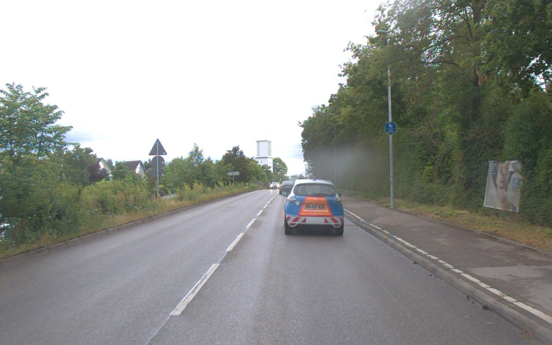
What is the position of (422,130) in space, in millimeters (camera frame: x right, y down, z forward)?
(8197, -2272, 32452)

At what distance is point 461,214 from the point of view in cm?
2050

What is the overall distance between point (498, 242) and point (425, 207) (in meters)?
13.1

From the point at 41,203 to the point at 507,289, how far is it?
11059 mm

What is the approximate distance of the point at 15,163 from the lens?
50.1 ft

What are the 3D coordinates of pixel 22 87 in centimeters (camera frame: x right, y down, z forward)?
(-594, -191, 1406)

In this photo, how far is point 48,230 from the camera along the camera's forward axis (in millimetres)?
13645

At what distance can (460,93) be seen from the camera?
72.6 ft

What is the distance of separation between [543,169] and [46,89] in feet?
41.8

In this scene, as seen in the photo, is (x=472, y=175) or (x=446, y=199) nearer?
(x=472, y=175)

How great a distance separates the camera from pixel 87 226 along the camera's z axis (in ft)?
51.2

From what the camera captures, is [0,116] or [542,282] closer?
[542,282]

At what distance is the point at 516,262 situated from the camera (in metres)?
10.0

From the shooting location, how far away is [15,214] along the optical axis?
13793 millimetres

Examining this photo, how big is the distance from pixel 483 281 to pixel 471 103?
14.9m

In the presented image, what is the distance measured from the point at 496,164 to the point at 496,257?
9.03m

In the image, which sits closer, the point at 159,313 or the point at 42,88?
the point at 159,313

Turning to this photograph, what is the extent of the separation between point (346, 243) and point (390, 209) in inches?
531

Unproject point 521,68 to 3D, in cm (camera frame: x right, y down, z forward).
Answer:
(591, -239, 1381)

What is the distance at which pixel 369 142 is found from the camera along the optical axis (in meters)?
48.7

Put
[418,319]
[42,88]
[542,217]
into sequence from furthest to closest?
[542,217]
[42,88]
[418,319]

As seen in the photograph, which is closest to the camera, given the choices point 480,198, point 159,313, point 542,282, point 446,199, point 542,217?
point 159,313

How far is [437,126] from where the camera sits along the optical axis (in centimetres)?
3241
